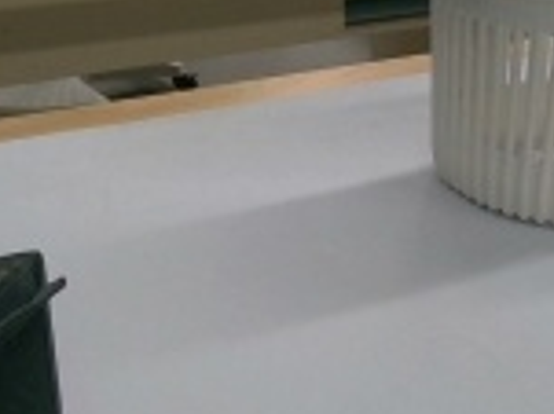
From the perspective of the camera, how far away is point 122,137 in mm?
433

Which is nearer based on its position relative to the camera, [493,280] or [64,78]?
[493,280]

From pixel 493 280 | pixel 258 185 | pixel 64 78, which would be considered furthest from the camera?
pixel 64 78

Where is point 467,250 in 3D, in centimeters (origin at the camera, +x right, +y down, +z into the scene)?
(7.6, 1.8, 31.3)

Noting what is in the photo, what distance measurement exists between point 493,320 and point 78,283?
0.502 ft

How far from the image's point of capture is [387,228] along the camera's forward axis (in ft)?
1.089

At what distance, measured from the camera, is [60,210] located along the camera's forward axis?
1.174 ft

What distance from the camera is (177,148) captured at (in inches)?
16.42

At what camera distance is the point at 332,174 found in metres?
0.380

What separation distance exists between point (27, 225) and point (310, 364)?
0.155 m

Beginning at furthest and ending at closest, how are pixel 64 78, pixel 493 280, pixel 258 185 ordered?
pixel 64 78 > pixel 258 185 > pixel 493 280

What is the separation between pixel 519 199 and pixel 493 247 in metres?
0.025

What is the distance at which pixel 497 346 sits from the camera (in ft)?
0.847

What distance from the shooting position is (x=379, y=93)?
1.563 feet

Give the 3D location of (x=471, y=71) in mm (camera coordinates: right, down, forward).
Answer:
(78, -54, 316)

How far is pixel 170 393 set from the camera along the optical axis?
246 mm

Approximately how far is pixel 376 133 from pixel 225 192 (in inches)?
3.91

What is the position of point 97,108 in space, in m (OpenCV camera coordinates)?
(-0.116, -0.064, 0.531)

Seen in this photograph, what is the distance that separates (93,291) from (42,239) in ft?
0.166

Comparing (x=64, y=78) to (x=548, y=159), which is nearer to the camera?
(x=548, y=159)

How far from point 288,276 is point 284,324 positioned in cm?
3.1

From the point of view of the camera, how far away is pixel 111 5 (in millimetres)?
1461
